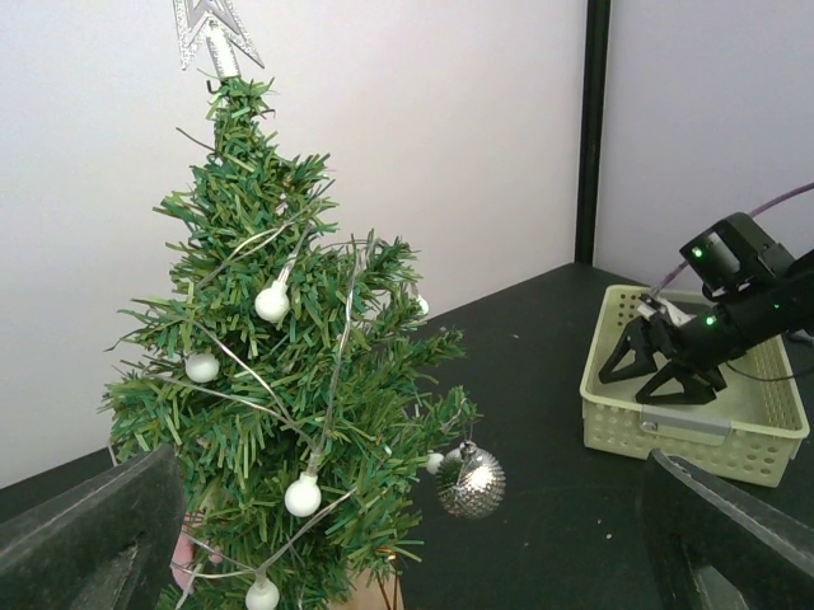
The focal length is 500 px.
Input: Identify whether the silver glitter ball is left or right of the gripper in the image.
Output: Right.
Input: Is it a move to the right to line the TCP up with the white bead @ (201, 367)?
Output: Nope.
Input: Along the direction of approach, how far does the white bead @ (201, 367) lie ahead of the tips? A rough figure will do.
Output: Approximately 5 inches.
Input: How far must you still advance to be level with the silver glitter ball? A rough figure will do.
Output: Approximately 7 inches.
